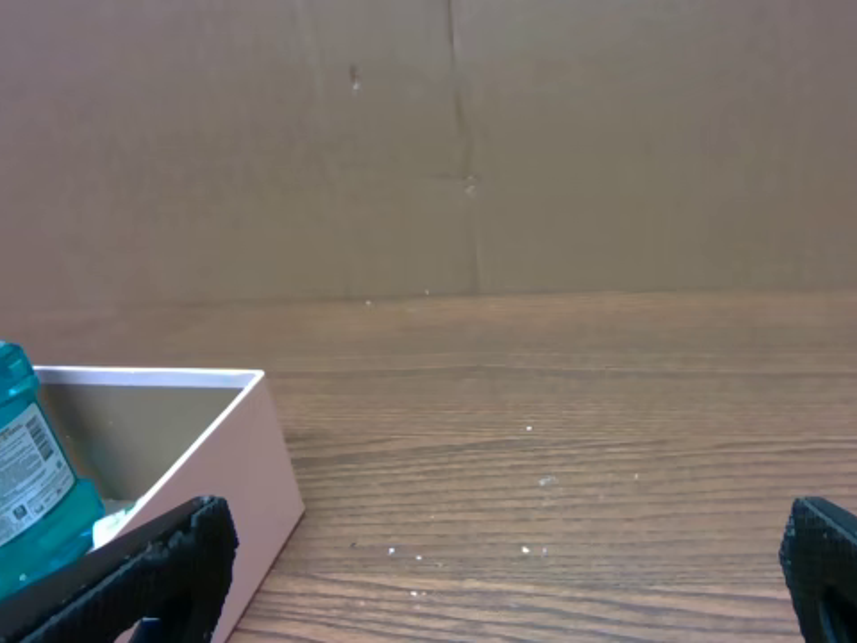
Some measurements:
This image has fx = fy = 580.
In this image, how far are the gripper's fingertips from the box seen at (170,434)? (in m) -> Estimated at 0.32 m.
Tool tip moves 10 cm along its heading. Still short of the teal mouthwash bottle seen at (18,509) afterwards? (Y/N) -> Y
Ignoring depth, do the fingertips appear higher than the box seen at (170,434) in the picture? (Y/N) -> N.
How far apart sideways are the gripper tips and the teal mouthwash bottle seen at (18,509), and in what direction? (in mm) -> Roughly 254 mm left.
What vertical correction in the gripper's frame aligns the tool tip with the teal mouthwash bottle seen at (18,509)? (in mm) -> It's 145 mm down.
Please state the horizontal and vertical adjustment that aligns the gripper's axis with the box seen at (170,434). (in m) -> The gripper should go 0.20 m left and 0.13 m down.
